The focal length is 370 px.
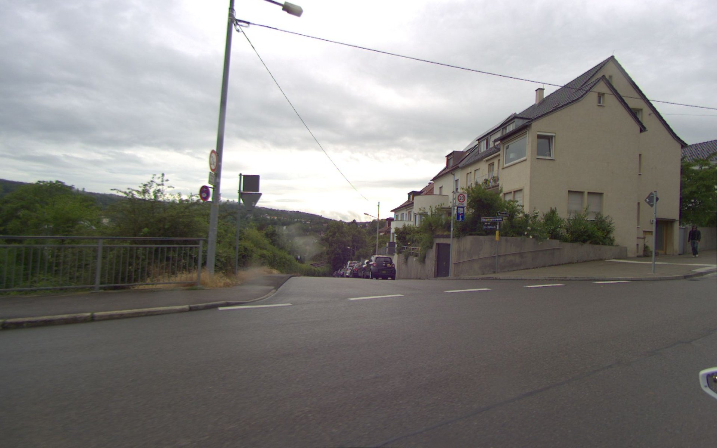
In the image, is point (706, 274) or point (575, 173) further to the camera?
point (575, 173)

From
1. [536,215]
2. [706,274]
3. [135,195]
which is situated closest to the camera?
[135,195]

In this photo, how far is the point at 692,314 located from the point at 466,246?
468 inches

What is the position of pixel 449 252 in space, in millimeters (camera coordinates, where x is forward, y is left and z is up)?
(19921, -4789, -1325)

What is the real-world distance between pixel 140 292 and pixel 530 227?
15796 mm

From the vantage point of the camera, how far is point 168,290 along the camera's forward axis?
8.33 metres

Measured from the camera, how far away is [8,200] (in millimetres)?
72864

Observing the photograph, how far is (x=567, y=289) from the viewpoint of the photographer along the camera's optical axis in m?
9.53

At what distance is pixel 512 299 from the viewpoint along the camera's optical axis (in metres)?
8.10

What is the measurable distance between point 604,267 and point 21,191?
98.7 m

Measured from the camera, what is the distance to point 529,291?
9.35 meters

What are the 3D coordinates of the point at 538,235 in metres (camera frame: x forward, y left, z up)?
(16.95, -8.18, -0.40)

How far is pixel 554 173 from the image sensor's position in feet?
66.6

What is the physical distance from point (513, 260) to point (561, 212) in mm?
5618

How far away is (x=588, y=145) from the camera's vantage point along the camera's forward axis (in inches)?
811

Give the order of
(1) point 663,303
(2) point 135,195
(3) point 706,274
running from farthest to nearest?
(3) point 706,274
(2) point 135,195
(1) point 663,303

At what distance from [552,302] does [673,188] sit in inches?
1106

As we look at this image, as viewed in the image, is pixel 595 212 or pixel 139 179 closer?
pixel 139 179

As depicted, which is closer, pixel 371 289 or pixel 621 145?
pixel 371 289

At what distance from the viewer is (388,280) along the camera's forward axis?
11.9 m

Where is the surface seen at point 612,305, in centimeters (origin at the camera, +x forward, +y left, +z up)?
(742, -508, -153)

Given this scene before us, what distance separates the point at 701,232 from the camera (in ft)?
86.0

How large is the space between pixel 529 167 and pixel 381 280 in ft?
41.7
